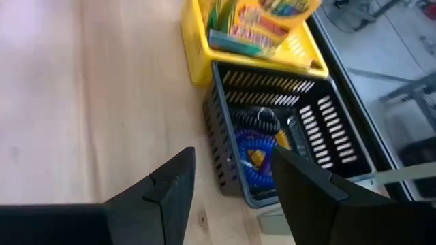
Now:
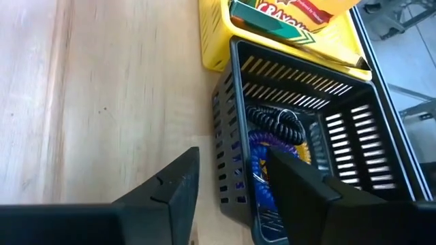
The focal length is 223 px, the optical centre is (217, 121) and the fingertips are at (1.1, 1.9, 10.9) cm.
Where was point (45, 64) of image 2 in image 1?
[74, 98]
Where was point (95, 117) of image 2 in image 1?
[116, 133]
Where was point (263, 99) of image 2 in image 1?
[245, 102]
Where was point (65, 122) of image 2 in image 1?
[94, 141]
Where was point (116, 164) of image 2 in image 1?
[136, 165]
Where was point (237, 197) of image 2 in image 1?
[232, 177]
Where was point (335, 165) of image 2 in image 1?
[311, 149]
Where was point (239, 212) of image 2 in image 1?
[235, 189]
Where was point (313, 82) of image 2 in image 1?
[282, 84]
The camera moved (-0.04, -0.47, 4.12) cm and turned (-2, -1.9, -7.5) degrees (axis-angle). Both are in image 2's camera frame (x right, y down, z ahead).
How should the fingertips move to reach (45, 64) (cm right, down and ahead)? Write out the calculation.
In image 1: (74, 98)
Lens distortion: small
Corrected for the turn = (74, 98) rotated by (2, 1.9, 7.5) degrees = (88, 73)
Parallax in x = 88 − 45 = 43 px
Pixels from centre = 88 − 217 = -129 px
Depth = (focal length × move right − pixels from centre × move ahead) ÷ parallax = (223 × (-0.04) − (-129) × 4.12) ÷ 43 = (-8.92 − (-531.48)) ÷ 43 = 522.56 ÷ 43 = 12.2 cm
Right of the camera ≈ -9.6 cm
Down from the camera ≈ -3.1 cm
From the fingertips = (right, down, depth) − fingertips = (-9.6, -3.1, 12.2) − (1.1, 1.9, 10.9) = (-10.7, -5.0, 1.3) cm
Would closing now pinch that exact spot? no
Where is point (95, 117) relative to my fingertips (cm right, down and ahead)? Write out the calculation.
In image 1: (116, 133)
Lens distortion: small
Corrected for the turn = (116, 133) rotated by (2, 1.9, 7.5) degrees = (125, 113)
Parallax in x = 125 − 95 = 30 px
Pixels from centre = 125 − 217 = -92 px
Depth = (focal length × move right − pixels from centre × move ahead) ÷ parallax = (223 × (-0.04) − (-92) × 4.12) ÷ 30 = (-8.92 − (-379.04)) ÷ 30 = 370.12 ÷ 30 = 12.3 cm
Right of the camera = (x − centre x) × depth ÷ focal length = (95 − 217) × 12.3 ÷ 223 = -6.7 cm
Down from the camera = (y − centre y) × depth ÷ focal length = (117 − 121) × 12.3 ÷ 223 = -0.2 cm
From the fingertips = (right, down, depth) − fingertips = (-6.7, -0.2, 12.3) − (1.1, 1.9, 10.9) = (-7.8, -2.1, 1.4) cm
Would closing now pinch that exact spot? no
